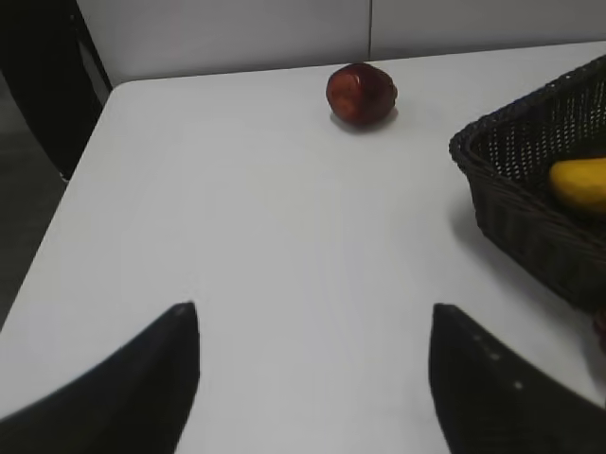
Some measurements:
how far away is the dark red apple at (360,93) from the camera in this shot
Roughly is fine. 54 cm
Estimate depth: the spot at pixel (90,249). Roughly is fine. 49 cm
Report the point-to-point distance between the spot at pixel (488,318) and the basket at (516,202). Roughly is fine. 10 cm
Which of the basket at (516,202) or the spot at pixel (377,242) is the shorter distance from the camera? the basket at (516,202)
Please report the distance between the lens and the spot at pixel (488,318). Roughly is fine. 39 cm
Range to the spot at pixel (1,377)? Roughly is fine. 40 cm
